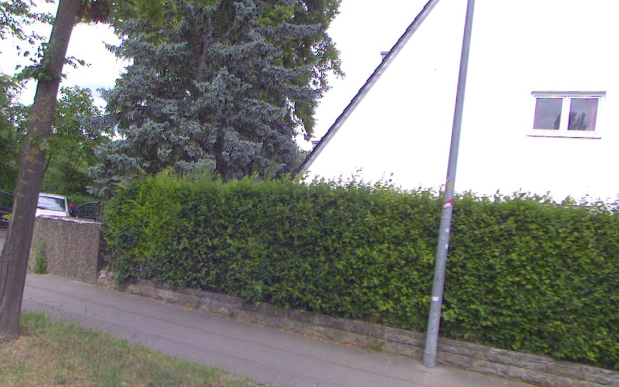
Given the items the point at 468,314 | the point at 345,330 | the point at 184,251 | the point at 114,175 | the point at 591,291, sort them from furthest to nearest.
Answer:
1. the point at 114,175
2. the point at 184,251
3. the point at 345,330
4. the point at 468,314
5. the point at 591,291

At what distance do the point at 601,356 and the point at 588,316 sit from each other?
1.42 ft

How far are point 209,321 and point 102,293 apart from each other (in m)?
2.42

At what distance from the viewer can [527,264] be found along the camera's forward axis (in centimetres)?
657

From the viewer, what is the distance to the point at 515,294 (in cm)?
659

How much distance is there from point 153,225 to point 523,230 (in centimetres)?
569

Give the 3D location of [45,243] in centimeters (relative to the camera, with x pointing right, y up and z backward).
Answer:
(-521, -93, -1028)

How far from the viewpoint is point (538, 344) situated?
6.50 meters

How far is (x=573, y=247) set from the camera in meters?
6.46

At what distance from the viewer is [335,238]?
764 cm

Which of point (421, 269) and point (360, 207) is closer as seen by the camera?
point (421, 269)

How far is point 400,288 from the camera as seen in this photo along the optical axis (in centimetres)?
718

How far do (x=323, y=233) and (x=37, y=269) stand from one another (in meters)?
6.05

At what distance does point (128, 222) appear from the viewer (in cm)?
941

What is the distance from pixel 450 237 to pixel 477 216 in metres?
0.41

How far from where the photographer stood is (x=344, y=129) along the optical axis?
16.4m

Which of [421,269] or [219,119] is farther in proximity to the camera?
[219,119]

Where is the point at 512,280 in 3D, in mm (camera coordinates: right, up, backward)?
(2364, -988, -6600)

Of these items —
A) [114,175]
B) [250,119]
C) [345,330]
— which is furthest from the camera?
[114,175]

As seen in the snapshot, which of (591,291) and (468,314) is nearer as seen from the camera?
(591,291)

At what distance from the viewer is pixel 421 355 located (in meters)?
6.97

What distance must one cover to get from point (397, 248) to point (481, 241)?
1.04 m

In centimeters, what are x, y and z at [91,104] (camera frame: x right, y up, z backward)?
(-1094, 427, -2679)
